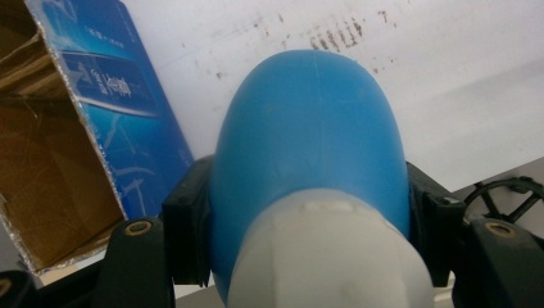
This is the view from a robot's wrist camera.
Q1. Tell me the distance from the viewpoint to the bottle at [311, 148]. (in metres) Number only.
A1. 0.076

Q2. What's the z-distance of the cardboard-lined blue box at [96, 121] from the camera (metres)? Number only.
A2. 0.208

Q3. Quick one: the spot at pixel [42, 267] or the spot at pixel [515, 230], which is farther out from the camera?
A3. spot at pixel [42, 267]

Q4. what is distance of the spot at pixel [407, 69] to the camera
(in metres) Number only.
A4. 0.343

